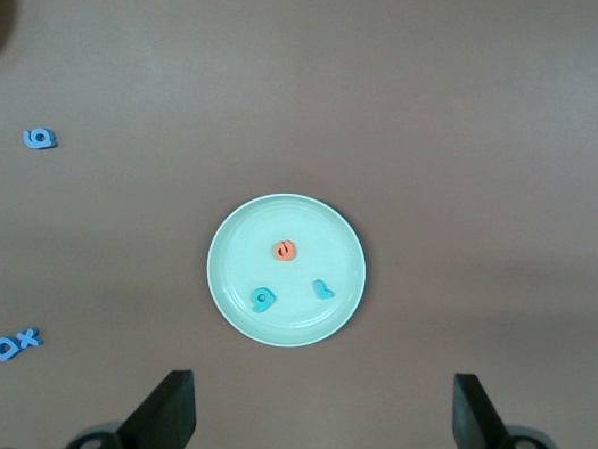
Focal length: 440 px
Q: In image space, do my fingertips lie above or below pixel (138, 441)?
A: above
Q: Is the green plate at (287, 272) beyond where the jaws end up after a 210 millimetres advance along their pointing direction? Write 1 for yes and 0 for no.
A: 1
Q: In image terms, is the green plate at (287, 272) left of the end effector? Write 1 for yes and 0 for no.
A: 1
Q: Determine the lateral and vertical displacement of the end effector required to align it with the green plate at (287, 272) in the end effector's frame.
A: left 75 millimetres, down 52 millimetres
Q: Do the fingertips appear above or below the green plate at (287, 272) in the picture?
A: below
